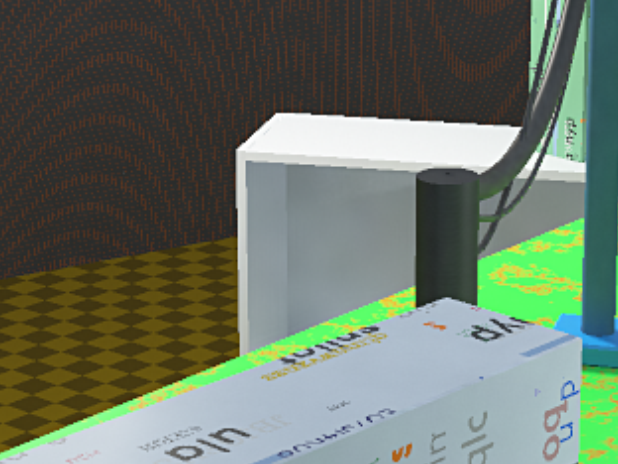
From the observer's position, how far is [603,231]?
4.649 feet

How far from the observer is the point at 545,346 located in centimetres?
68.1

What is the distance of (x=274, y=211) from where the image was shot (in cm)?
240.2

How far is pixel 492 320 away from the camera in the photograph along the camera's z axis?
70.4 centimetres

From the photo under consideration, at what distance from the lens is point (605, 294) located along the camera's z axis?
4.693 ft

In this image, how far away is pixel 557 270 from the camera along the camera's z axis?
1.617 metres

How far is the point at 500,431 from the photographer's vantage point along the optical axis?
668mm
